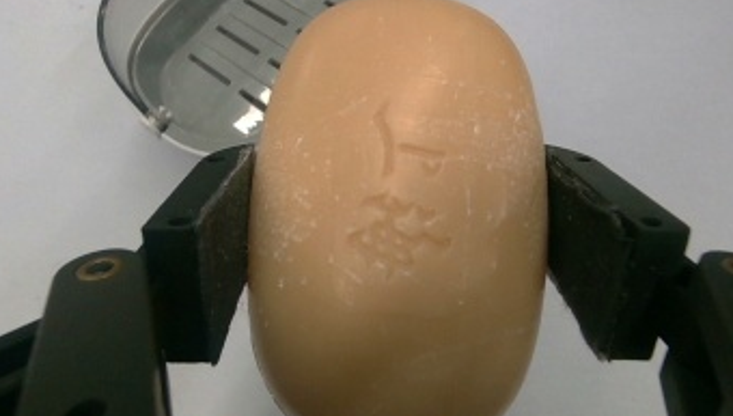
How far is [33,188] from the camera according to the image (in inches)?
7.95

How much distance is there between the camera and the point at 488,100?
81mm

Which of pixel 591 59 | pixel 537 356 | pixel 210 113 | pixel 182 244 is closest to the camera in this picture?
pixel 182 244

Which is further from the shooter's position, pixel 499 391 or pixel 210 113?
pixel 210 113

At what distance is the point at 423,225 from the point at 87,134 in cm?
19.2

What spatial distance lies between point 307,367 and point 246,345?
0.12 m

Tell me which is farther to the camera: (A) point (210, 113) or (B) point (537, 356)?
(B) point (537, 356)

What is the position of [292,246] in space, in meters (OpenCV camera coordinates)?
(-0.012, 0.006, 0.077)

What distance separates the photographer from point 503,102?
8.2 centimetres

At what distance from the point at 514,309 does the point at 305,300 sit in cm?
3.5

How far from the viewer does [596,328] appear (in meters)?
0.08

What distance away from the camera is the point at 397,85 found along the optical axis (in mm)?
79

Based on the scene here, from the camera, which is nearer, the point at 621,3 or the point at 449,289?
the point at 449,289

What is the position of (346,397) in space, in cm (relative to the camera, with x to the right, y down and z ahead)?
(-0.3, 3.1, 7.7)

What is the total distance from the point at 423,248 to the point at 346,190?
1.5 cm

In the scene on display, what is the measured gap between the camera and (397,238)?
74mm

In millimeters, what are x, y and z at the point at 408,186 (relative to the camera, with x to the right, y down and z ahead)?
(7, -3, 74)

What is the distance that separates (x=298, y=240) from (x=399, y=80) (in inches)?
1.26

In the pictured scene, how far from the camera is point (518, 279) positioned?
3.17 inches

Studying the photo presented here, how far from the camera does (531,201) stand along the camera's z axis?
84 mm

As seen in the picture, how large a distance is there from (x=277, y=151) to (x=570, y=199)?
0.05m

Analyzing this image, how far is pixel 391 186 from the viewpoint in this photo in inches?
2.92

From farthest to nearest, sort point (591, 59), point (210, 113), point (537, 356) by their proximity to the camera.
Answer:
point (591, 59)
point (537, 356)
point (210, 113)
